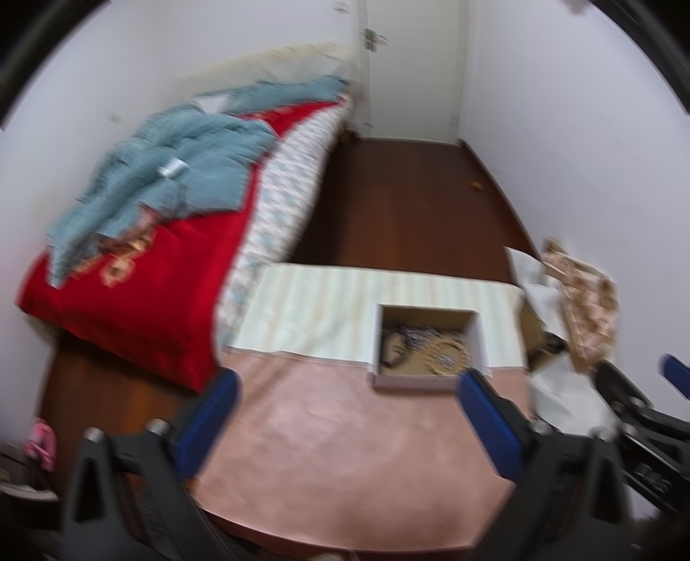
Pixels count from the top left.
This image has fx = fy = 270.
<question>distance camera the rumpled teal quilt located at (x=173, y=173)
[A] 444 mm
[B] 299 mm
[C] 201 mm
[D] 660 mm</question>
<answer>[D] 660 mm</answer>
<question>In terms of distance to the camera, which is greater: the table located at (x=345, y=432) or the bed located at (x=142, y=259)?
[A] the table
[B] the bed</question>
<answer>[B] the bed</answer>
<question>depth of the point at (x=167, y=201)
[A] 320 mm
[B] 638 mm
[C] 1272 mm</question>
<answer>[B] 638 mm</answer>
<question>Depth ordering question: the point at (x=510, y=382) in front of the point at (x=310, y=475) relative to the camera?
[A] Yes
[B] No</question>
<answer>[B] No</answer>
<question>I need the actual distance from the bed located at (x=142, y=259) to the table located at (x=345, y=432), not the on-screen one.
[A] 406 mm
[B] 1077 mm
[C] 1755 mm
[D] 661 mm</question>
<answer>[D] 661 mm</answer>
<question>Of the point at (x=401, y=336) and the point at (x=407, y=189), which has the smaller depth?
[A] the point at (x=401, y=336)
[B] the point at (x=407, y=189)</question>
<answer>[A] the point at (x=401, y=336)</answer>
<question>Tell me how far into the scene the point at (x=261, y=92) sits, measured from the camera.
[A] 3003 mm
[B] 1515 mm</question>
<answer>[B] 1515 mm</answer>
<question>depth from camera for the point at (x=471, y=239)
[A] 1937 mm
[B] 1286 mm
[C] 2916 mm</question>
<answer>[B] 1286 mm</answer>
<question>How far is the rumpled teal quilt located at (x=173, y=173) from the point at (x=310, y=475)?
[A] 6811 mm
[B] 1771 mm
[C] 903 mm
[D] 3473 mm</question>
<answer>[C] 903 mm</answer>
